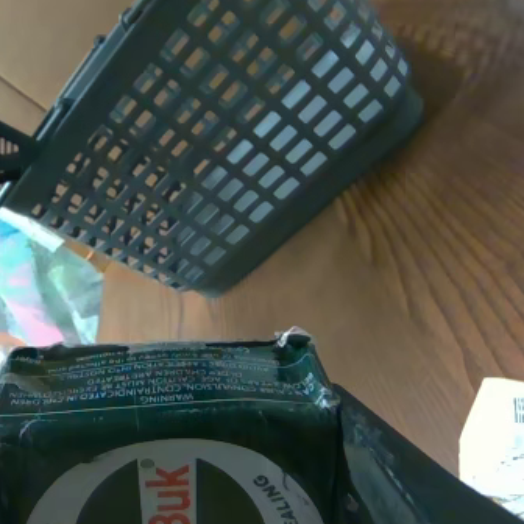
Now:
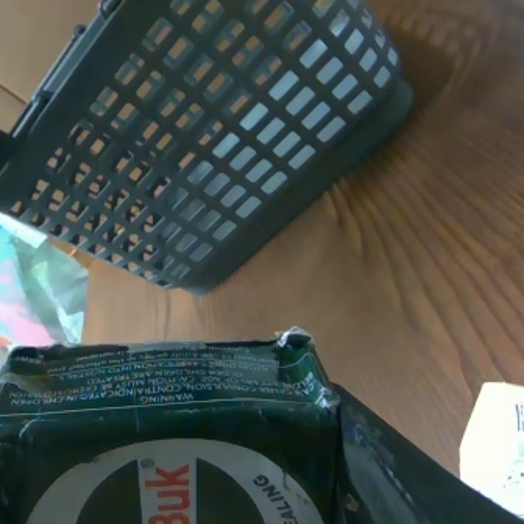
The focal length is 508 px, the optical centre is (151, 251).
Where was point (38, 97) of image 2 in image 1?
[60, 104]
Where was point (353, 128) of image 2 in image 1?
[363, 136]
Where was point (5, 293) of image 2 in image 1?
[21, 296]
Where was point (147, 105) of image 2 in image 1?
[164, 112]
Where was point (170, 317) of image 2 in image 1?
[183, 319]
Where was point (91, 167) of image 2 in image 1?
[109, 172]
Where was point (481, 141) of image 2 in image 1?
[488, 149]
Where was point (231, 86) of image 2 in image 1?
[245, 95]
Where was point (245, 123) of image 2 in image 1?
[258, 131]
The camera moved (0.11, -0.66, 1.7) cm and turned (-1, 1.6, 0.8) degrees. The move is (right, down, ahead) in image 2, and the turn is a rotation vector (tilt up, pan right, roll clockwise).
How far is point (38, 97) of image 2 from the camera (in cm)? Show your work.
Match in image 1: (60, 104)
Lens distortion: small
Corrected for the turn = (60, 104) rotated by (1, -1.6, -0.8) degrees = (43, 95)
Parallax in x = 43 - 38 = 5 px, too small to triangulate
Depth by eye ~ 43.1 cm
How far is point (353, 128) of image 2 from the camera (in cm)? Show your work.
Match in image 1: (363, 136)
Lens distortion: small
Corrected for the turn = (363, 136) rotated by (1, -1.6, -0.8) degrees = (346, 125)
Parallax in x = 346 - 353 = -7 px, too small to triangulate
Depth by eye ~ 47.0 cm
